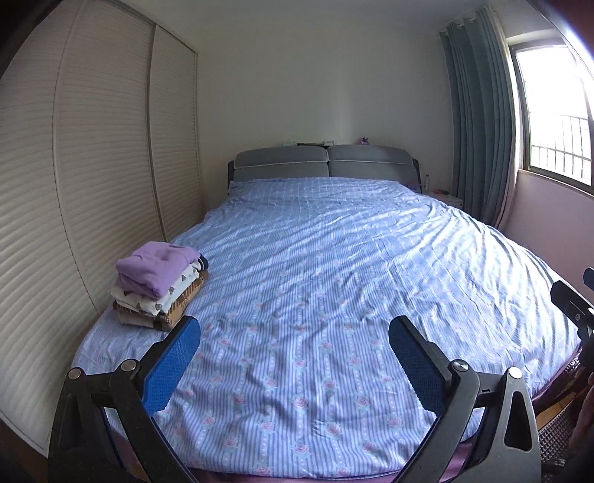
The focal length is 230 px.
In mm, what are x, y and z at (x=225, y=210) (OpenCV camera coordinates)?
(-449, -278, 1435)

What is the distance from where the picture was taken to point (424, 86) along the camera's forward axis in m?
1.761

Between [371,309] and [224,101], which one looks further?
[224,101]

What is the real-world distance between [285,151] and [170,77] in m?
1.372

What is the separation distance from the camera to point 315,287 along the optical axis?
1.922ft

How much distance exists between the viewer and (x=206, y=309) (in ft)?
1.707

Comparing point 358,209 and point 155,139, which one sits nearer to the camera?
point 358,209

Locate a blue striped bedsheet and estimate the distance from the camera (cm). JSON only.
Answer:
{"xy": [334, 279], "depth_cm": 61.3}

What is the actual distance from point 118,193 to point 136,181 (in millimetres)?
210

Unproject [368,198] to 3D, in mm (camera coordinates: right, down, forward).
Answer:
(515, -374, 1501)

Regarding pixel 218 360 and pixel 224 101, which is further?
pixel 224 101

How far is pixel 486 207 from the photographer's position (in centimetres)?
154.1

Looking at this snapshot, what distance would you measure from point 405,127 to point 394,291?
2.284 m

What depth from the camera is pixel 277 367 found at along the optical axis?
1.232 feet

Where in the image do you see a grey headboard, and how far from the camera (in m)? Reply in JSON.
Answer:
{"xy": [323, 162], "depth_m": 2.006}

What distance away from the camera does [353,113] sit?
2.018 m

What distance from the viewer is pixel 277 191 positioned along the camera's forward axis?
165.8cm

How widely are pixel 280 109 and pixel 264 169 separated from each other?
734mm

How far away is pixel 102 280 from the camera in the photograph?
0.960 meters
